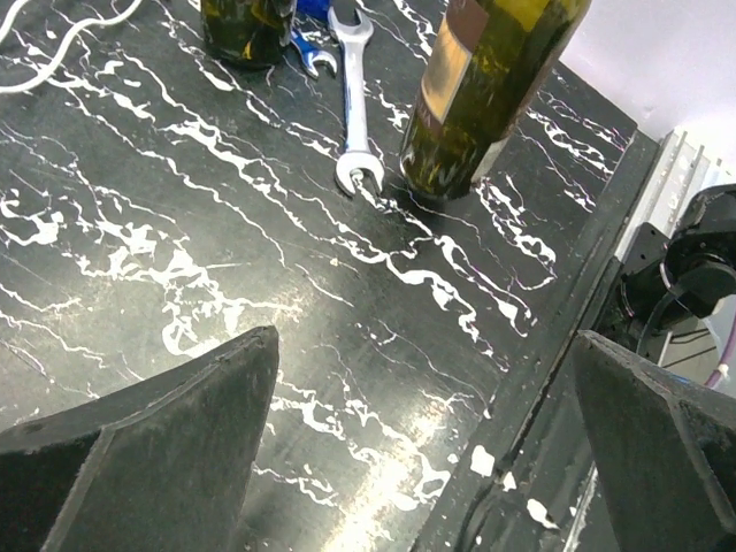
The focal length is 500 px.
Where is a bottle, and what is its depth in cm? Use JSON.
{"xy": [503, 37], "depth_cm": 27.7}
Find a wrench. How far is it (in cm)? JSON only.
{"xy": [357, 161], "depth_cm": 42.9}
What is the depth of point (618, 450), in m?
0.12
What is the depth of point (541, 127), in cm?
54.9
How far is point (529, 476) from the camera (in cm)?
37.8
